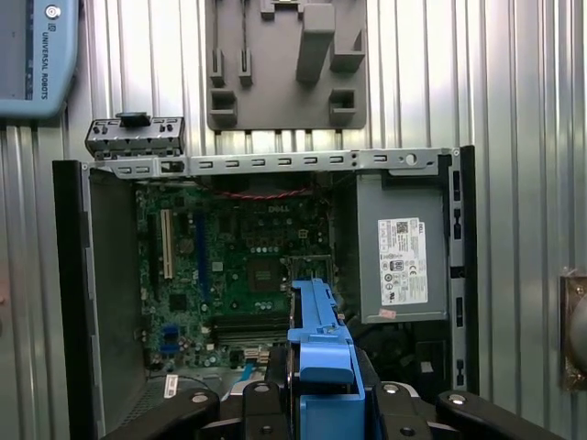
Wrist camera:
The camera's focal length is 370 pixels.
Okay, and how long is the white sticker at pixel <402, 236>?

I'd put the white sticker at pixel <402, 236> at 76 millimetres.

